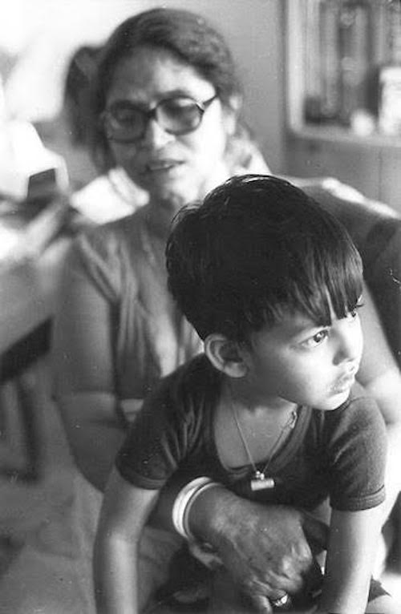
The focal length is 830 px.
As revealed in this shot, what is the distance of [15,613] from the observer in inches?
30.3

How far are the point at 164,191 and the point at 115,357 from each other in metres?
0.15

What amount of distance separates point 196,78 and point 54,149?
0.14 m

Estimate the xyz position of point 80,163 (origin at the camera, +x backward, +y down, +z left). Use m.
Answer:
(-0.71, -0.12, 0.10)

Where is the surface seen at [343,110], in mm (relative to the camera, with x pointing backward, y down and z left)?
(-842, -200, -145)

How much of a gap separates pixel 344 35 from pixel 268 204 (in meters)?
0.32

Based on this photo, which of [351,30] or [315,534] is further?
[351,30]

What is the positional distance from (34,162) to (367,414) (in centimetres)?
36

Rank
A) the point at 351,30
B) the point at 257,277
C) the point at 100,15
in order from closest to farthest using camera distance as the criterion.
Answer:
1. the point at 257,277
2. the point at 100,15
3. the point at 351,30

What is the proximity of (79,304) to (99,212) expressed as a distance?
0.08 meters

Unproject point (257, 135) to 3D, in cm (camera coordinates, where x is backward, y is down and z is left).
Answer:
(-73, -15, -5)

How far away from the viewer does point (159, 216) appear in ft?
2.27

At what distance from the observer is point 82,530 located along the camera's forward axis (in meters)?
0.75

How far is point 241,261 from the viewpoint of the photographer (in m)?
0.58

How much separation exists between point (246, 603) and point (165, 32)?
1.54 ft

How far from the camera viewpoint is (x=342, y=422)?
0.64 meters

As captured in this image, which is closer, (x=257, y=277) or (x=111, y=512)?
(x=257, y=277)

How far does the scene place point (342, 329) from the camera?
596 millimetres

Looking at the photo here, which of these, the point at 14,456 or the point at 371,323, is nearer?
the point at 371,323

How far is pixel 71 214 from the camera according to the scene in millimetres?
774

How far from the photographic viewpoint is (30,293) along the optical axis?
29.5 inches

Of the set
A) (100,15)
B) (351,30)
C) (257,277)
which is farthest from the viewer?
(351,30)

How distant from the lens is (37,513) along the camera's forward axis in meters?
0.78
